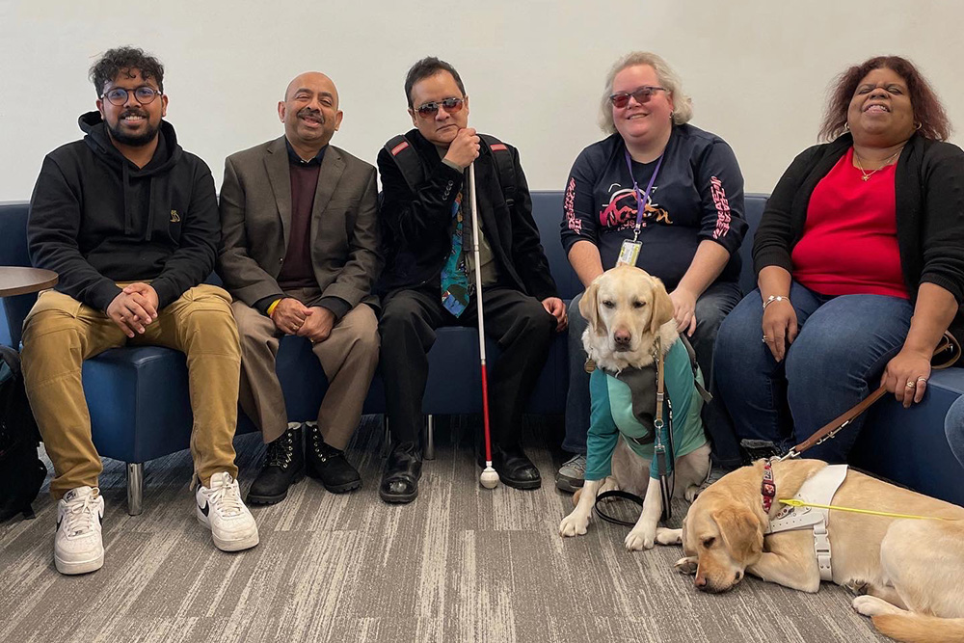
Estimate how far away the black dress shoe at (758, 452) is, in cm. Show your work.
Opposite edges: (743, 453), (779, 446)
Actual span across the line of sight ~ 11.1 cm
Span in the image = sqrt((779 - 743)**2 + (453 - 446)**2) = 37 px
Focal length ~ 800 px
Depth = focal length * actual span / span in the image = 800 * 11.1 / 37 = 240.0 cm
